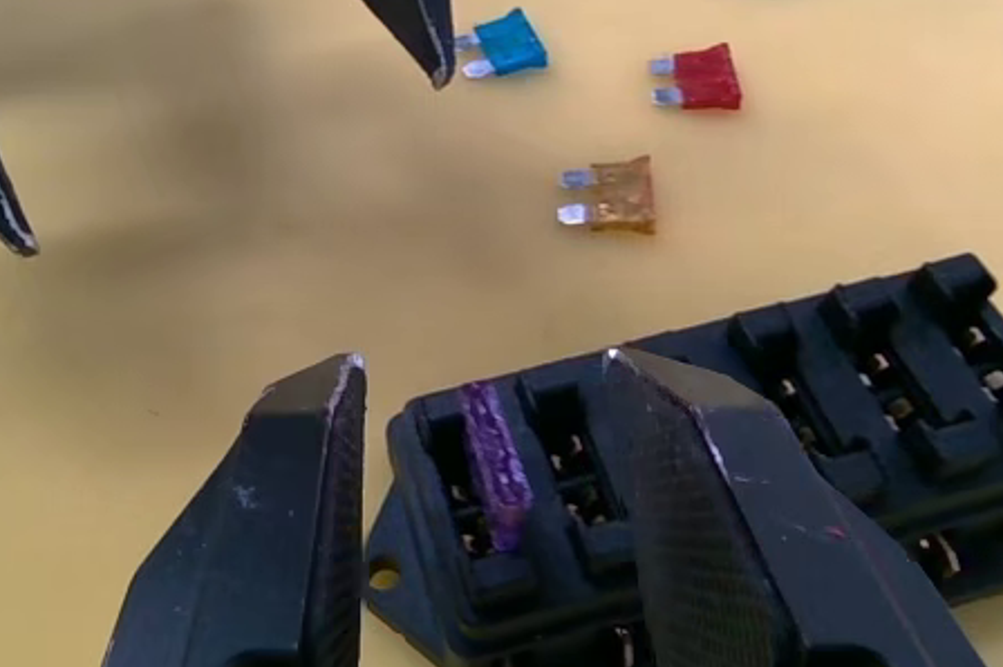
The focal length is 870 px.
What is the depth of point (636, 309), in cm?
15.8
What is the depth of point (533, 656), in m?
0.119
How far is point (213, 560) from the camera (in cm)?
6.5
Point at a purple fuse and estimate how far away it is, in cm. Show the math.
Position in the image: (491, 457)
Edges: (472, 386), (518, 538)
Span in pixels = √((518 - 472)² + (538 - 386)²) = 159 px
Physical span ≈ 2.2 cm
Distance = focal length · physical span / span in pixels = 870 · 2.2 / 159 = 12.0 cm
